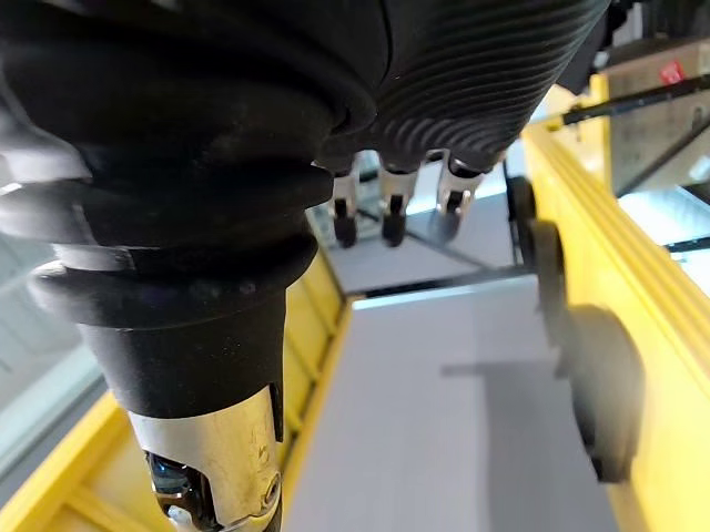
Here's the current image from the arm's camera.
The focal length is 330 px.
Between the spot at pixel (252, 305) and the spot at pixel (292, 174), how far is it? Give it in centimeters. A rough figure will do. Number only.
3

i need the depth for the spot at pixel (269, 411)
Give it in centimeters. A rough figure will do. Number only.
9

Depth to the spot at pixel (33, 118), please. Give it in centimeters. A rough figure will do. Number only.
4

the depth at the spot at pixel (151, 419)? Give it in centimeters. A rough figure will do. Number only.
8

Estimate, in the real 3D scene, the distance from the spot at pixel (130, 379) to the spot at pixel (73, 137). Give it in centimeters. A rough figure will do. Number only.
5

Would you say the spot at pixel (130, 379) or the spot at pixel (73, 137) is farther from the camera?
spot at pixel (130, 379)

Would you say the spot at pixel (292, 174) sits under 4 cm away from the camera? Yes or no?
no

